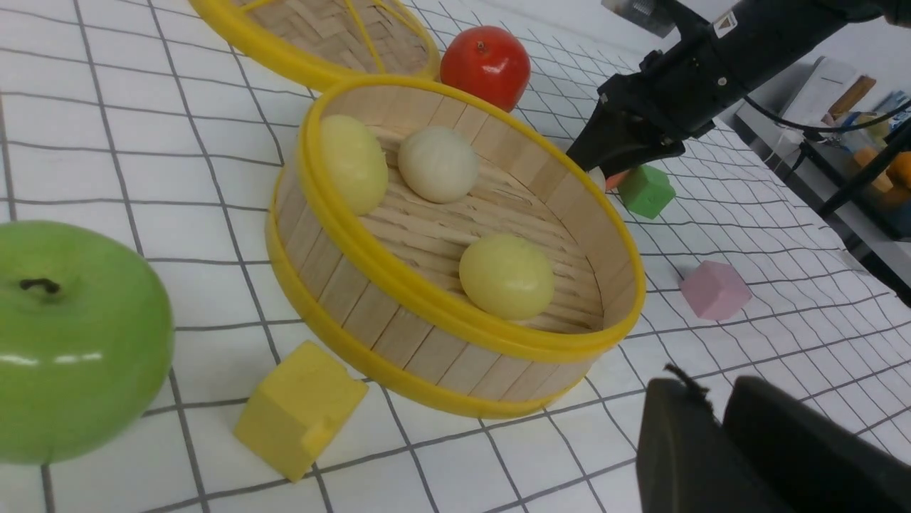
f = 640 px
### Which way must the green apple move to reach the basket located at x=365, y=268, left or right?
right

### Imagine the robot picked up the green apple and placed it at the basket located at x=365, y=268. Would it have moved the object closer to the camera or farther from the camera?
farther

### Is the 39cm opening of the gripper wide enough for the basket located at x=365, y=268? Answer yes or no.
yes

